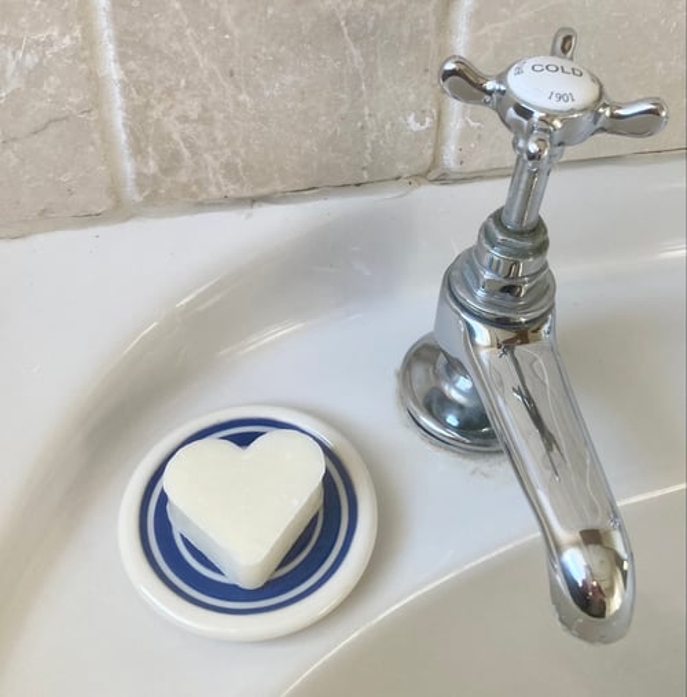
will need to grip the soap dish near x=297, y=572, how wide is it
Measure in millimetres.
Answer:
89 millimetres
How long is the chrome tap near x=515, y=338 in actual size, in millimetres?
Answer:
194 millimetres
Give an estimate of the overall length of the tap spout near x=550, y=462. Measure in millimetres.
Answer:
134 millimetres
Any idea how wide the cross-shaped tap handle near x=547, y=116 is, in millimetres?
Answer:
70 millimetres
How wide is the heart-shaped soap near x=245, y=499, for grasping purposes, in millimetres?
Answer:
55 millimetres
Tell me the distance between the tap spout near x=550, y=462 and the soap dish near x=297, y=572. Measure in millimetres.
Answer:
95 millimetres
